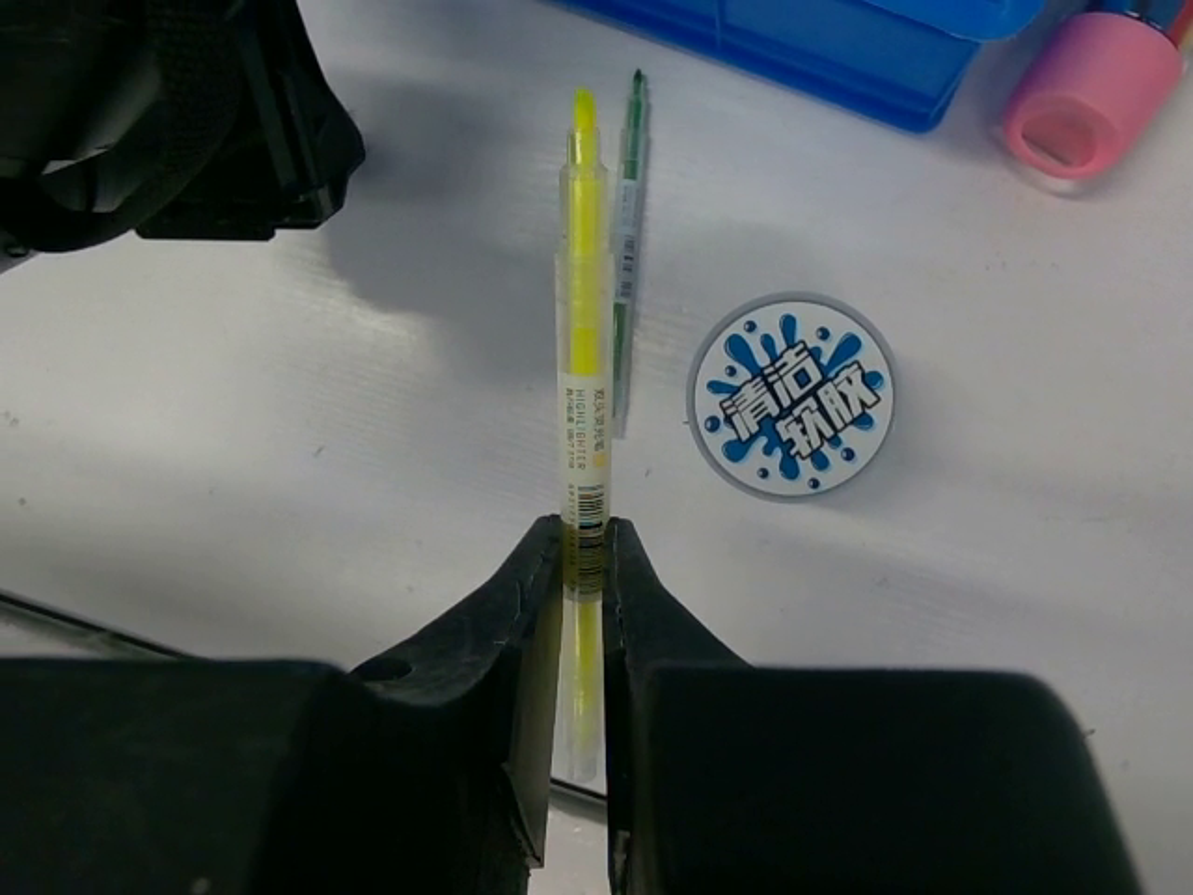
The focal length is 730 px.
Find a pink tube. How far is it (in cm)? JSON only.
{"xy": [1100, 82], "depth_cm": 22.6}
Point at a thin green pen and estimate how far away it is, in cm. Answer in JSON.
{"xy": [627, 206], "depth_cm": 29.0}
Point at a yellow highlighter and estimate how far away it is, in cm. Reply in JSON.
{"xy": [582, 261], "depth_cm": 11.8}
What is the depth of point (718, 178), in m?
0.286
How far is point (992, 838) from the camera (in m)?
0.029
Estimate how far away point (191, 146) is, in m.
0.186
